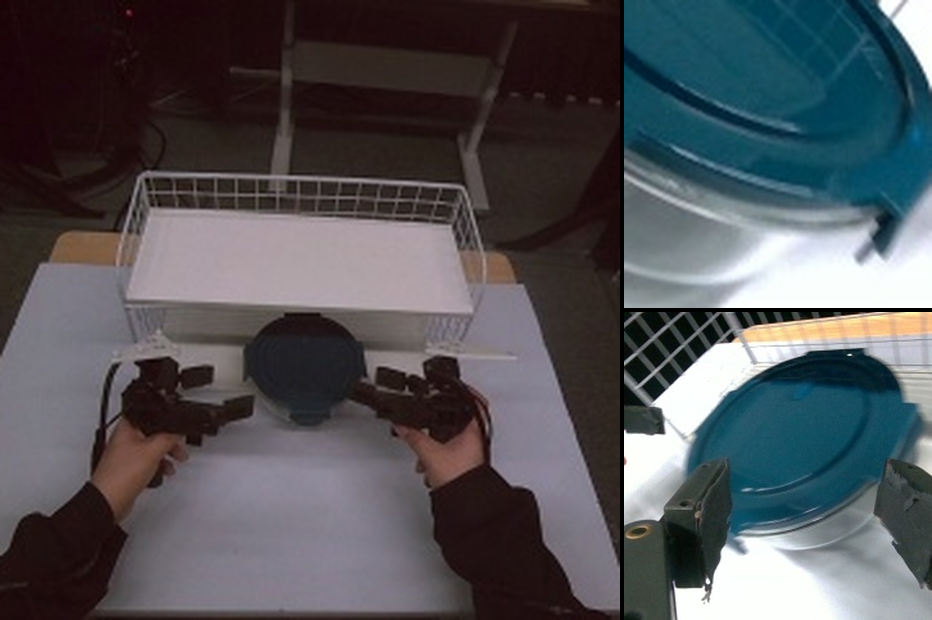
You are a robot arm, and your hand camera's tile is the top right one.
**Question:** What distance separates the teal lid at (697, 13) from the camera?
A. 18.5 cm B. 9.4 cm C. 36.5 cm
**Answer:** A

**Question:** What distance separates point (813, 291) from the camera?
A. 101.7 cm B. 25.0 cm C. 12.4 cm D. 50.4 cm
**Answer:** B

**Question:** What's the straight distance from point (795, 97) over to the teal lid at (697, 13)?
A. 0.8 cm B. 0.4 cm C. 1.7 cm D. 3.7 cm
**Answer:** D

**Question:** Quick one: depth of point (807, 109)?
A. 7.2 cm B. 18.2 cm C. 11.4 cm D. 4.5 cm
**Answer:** B

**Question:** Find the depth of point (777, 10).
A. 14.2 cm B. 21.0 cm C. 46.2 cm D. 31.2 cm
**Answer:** B

